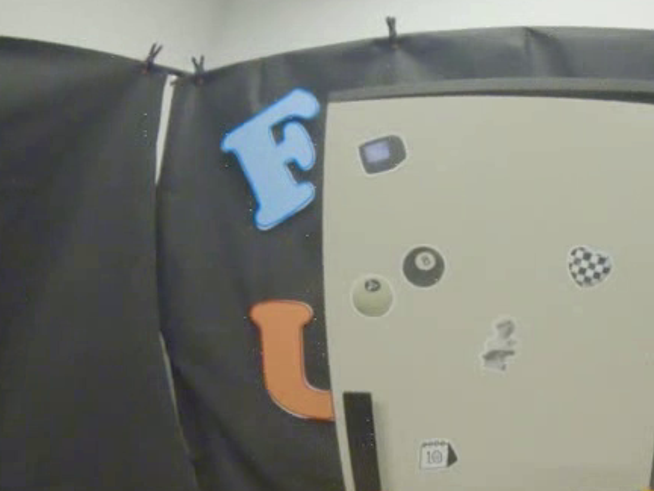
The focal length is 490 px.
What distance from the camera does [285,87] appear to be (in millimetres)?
1241

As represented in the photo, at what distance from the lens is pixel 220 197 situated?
4.222 feet

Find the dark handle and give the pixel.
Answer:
[361,444]

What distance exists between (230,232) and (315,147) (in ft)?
1.055

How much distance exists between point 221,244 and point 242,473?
27.02 inches

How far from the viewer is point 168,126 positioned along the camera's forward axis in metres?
1.338

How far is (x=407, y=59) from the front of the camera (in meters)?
1.124

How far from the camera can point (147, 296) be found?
122.0cm

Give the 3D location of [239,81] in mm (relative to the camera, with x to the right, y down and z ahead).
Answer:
(-285, -533, 1318)

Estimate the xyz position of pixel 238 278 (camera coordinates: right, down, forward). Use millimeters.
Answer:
(-229, 86, 1229)

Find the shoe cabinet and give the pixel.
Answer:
[501, 364]

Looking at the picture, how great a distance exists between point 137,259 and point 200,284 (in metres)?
0.193

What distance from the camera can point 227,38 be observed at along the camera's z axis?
1.672 meters

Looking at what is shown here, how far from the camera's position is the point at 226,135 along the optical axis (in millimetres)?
1308

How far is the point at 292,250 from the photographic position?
117.7 centimetres

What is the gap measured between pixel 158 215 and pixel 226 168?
0.766 ft
